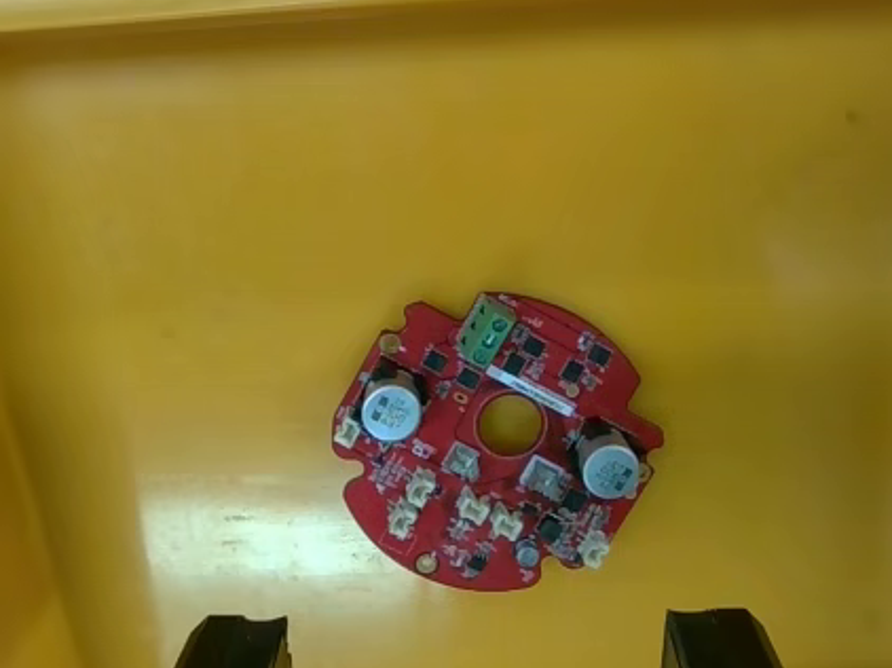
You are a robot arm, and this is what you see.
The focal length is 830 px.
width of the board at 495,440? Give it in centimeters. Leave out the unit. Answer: 9.0
